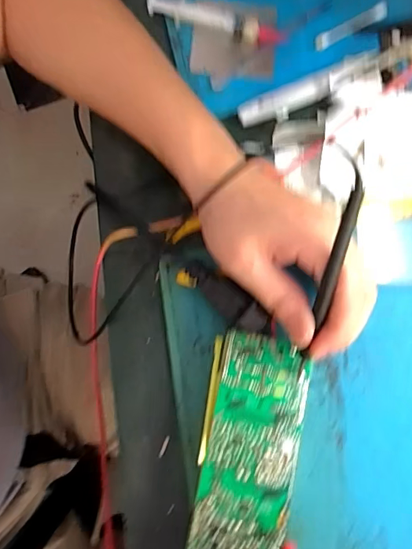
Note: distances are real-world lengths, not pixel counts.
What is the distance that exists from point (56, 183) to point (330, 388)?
1318mm

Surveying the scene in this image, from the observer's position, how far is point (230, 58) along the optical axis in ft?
1.188

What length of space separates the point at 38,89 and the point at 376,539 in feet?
4.007

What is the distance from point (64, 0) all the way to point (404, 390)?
1.154ft

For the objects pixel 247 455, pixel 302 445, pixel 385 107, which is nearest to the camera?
pixel 247 455

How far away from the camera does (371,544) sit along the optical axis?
11.41 inches

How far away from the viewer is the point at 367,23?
14.67 inches

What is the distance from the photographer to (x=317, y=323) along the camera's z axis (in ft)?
0.841

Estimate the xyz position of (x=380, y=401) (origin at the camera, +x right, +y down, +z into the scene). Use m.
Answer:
(0.122, 0.089, 0.313)

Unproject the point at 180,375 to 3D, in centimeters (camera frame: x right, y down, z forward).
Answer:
(-1.8, 7.0, 30.9)

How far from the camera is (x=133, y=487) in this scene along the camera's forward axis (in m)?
0.295

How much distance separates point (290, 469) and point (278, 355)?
69 mm

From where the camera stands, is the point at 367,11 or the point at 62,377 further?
the point at 62,377

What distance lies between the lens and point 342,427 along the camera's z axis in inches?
12.09

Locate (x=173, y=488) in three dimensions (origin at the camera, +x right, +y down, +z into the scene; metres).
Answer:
(-0.021, 0.140, 0.294)

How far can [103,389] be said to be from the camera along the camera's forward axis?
0.496 meters

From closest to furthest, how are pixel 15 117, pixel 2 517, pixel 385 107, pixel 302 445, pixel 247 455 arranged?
pixel 247 455, pixel 302 445, pixel 385 107, pixel 2 517, pixel 15 117

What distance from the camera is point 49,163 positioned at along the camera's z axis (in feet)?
4.602

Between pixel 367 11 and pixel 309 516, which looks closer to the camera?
pixel 309 516

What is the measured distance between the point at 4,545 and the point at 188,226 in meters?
0.424

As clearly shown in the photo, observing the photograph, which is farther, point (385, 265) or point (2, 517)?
point (2, 517)

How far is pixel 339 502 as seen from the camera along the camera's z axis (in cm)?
29.6

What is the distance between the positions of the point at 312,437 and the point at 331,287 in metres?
0.120
